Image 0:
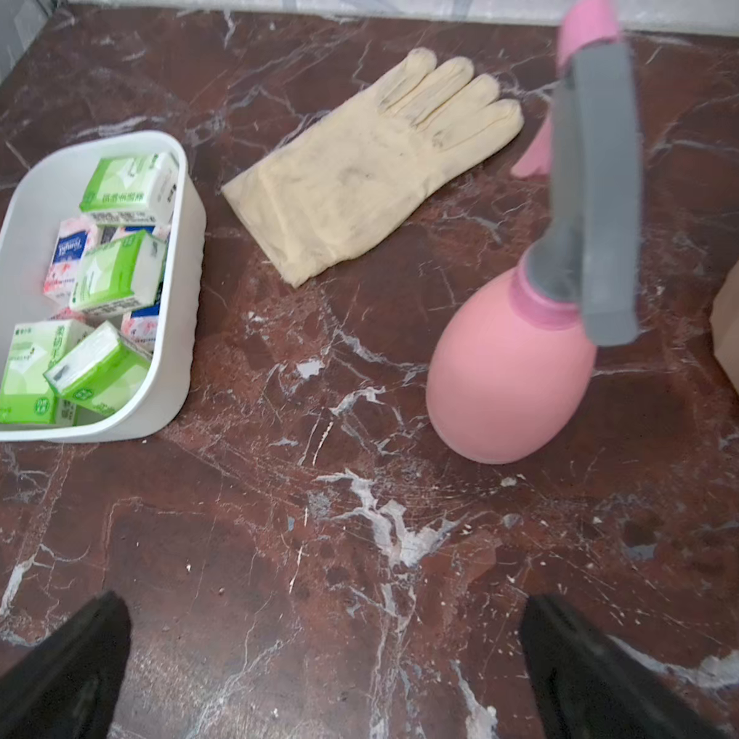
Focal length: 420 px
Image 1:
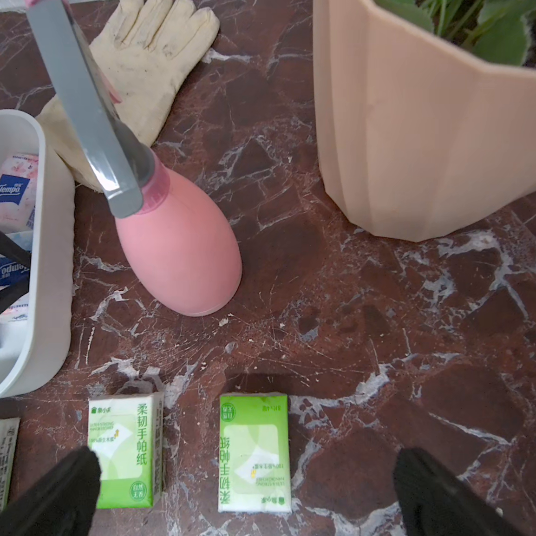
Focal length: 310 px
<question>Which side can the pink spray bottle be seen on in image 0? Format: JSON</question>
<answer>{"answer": "right"}</answer>
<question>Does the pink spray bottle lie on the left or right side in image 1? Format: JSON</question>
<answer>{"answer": "left"}</answer>
